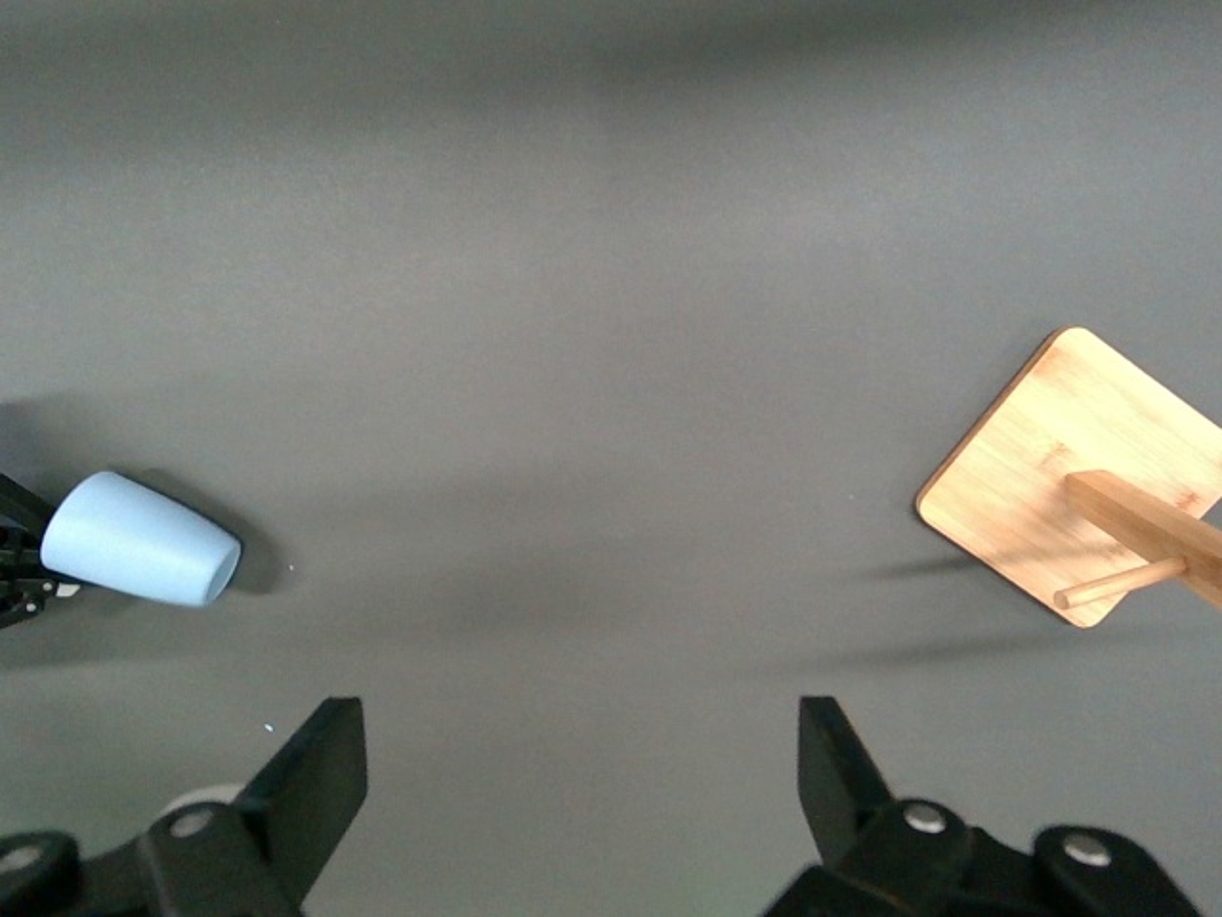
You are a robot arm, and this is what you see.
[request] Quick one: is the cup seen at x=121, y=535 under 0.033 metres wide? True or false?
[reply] false
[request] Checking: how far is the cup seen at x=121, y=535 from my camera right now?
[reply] 52.6 centimetres
